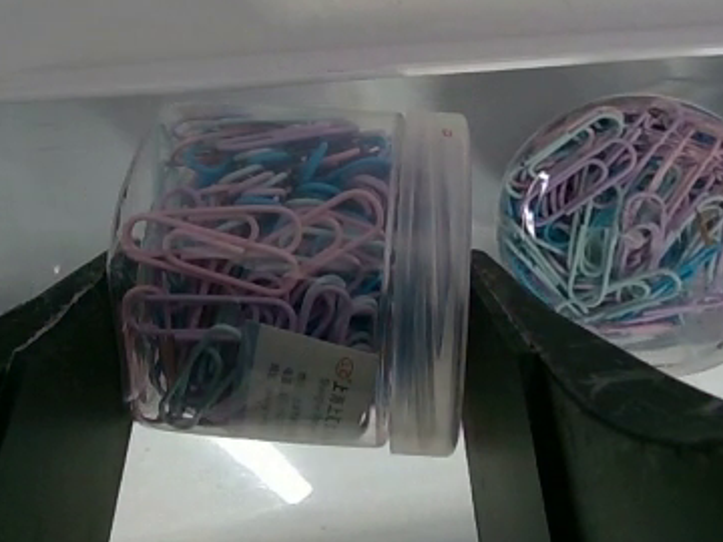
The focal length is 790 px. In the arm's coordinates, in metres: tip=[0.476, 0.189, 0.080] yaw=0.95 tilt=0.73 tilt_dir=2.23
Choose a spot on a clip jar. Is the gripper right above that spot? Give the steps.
Clip jar: pixel (284, 229)
Where the gripper would land: (300, 264)
Gap right in the image ≈ -0.007 m
Gap up in the image ≈ 0.013 m
Image right, in the arm's axes = (cos(yaw), sin(yaw)) = (cos(0.95), sin(0.95)) = (0.582, 0.813)
Image up, in the arm's axes = (-sin(yaw), cos(yaw)) = (-0.813, 0.582)
Move = gap right · image right + gap up · image up = -0.007 · (0.582, 0.813) + 0.013 · (-0.813, 0.582) = (-0.015, 0.002) m
New position = tip + move = (0.476, 0.189) + (-0.015, 0.002) = (0.461, 0.191) m
Length of the move = √((-0.015)² + 0.002²) = 0.015 m
Lined up (within 0.02 m)? 0.015 < 0.02, so yes
